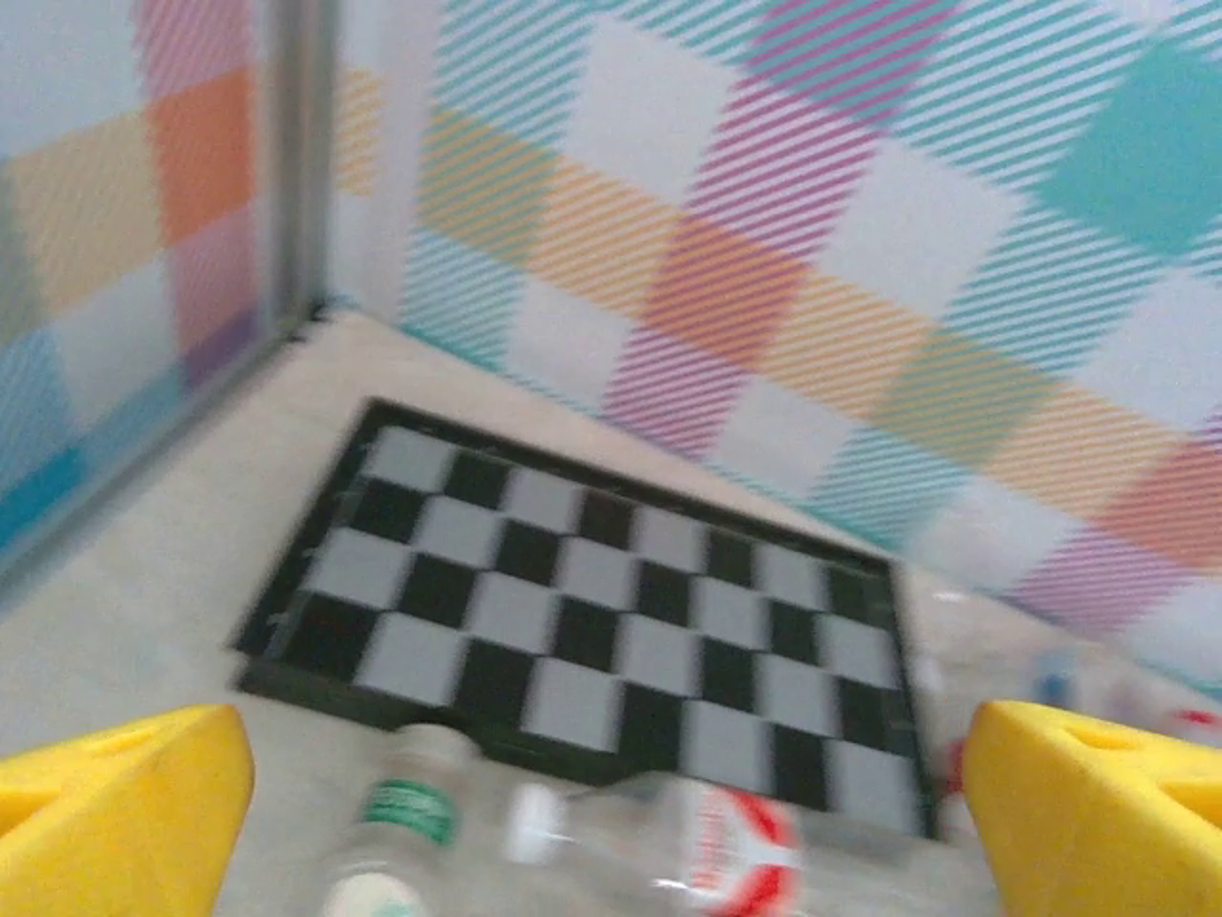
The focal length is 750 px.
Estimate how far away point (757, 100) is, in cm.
42.1
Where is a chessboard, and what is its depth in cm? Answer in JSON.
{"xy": [608, 625], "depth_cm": 39.5}
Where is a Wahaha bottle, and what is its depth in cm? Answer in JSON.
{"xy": [655, 841], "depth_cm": 30.8}
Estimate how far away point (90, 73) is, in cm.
34.3
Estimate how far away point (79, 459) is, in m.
0.445
